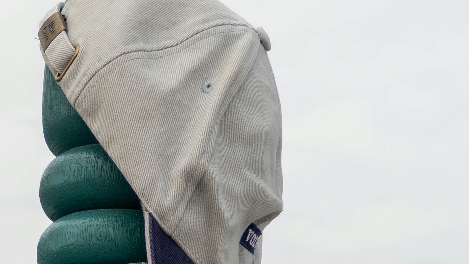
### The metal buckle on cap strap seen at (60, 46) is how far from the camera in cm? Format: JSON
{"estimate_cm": 68.2}

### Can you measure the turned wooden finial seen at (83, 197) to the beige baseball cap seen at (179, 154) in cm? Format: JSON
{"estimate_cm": 6.0}

